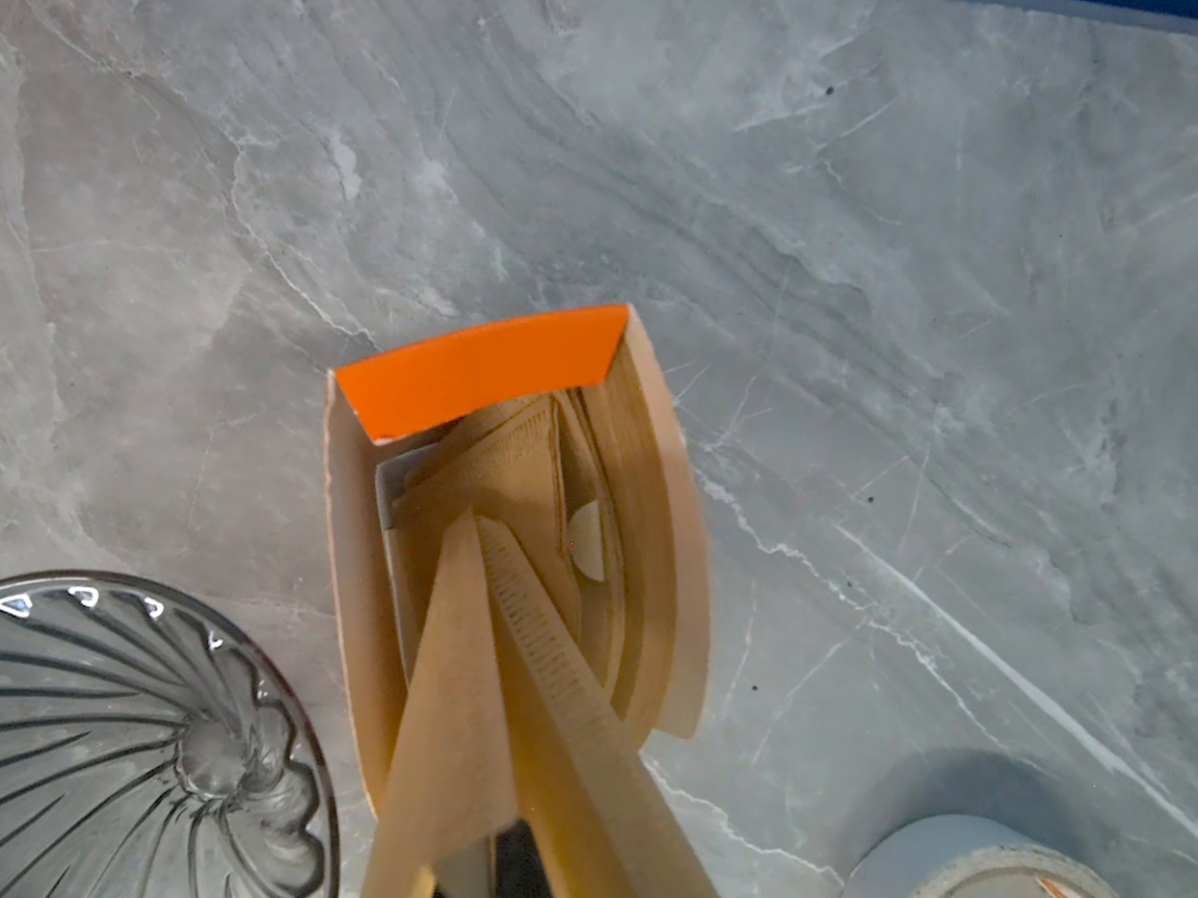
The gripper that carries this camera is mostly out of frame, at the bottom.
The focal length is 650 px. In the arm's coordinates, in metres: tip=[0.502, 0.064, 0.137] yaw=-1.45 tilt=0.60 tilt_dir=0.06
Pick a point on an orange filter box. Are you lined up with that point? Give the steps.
Orange filter box: at (482, 369)
Going straight down, the gripper lands at: (481, 699)
Error right in the picture ≈ -0.001 m
Error up in the picture ≈ 0.072 m
Picture right, in the arm's axes = (cos(yaw), sin(yaw)) = (cos(-1.45), sin(-1.45)) = (0.121, -0.993)
Picture up, in the arm's axes = (-sin(yaw), cos(yaw)) = (0.993, 0.121)
Move = error right × picture right + error up × picture up = -0.001 × (0.121, -0.993) + 0.072 × (0.993, 0.121) = (0.071, 0.010) m
New position = tip + move = (0.502, 0.064) + (0.071, 0.010) = (0.573, 0.074) m
Length of the move = √(0.071² + 0.010²) = 0.072 m
Lined up (within 0.02 m)? 0.072 ≥ 0.02, so no
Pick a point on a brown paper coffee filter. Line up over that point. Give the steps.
Brown paper coffee filter: at (514, 470)
Going straight down, the gripper lands at: (481, 699)
Error right in the picture ≈ 0.005 m
Error up in the picture ≈ 0.058 m
Picture right, in the arm's axes = (cos(yaw), sin(yaw)) = (cos(-1.45), sin(-1.45)) = (0.121, -0.993)
Picture up, in the arm's axes = (-sin(yaw), cos(yaw)) = (0.993, 0.121)
Move = error right × picture right + error up × picture up = 0.005 × (0.121, -0.993) + 0.058 × (0.993, 0.121) = (0.058, 0.002) m
New position = tip + move = (0.502, 0.064) + (0.058, 0.002) = (0.560, 0.066) m
Length of the move = √(0.058² + 0.002²) = 0.058 m
Already lined up (within 0.02 m)? 0.058 ≥ 0.02, so no
